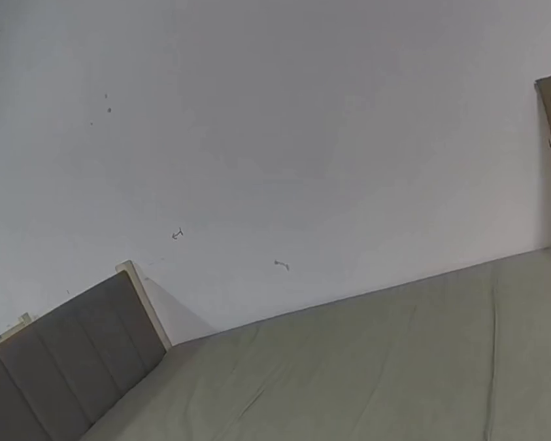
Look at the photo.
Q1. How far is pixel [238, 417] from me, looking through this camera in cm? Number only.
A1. 68.6

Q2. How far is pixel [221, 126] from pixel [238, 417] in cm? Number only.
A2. 87.9

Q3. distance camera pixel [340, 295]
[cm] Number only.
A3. 118.0

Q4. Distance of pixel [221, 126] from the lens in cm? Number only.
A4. 120.0

